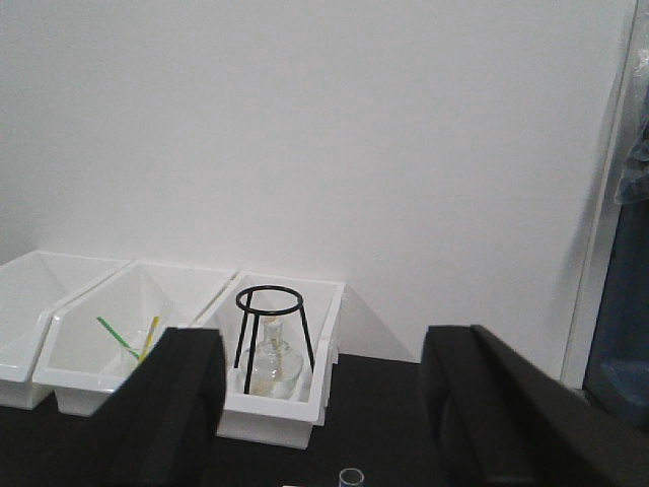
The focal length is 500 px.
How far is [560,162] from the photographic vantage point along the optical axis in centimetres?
64.6

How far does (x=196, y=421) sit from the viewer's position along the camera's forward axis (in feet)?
0.285

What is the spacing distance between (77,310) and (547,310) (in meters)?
0.604

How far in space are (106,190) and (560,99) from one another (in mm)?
624

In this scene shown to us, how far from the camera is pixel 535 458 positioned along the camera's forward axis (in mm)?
76

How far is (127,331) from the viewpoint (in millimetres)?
707

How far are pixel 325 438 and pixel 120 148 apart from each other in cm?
47.6

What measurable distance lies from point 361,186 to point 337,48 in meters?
0.180

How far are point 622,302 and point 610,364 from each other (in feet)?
0.271

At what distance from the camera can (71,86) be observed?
2.302ft

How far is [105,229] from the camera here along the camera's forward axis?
29.60 inches

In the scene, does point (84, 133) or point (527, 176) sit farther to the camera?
point (84, 133)

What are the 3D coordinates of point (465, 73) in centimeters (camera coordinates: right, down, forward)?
(17.4, -19.3, 63.3)

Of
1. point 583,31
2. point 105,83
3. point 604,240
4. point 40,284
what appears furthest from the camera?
point 40,284

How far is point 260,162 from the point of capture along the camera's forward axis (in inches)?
27.35

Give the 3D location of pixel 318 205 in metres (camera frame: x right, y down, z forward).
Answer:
(-0.010, -0.032, 0.699)

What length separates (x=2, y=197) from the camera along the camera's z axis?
760 millimetres

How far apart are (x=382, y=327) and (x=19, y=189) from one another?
57.3cm

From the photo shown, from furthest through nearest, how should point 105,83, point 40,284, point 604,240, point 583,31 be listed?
point 40,284, point 105,83, point 604,240, point 583,31

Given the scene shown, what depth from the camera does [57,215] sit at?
0.756 metres

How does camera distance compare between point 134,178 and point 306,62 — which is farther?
point 134,178

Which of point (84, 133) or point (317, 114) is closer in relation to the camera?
point (317, 114)

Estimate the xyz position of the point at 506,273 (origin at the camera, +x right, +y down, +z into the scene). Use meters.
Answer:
(0.245, 0.062, 0.689)
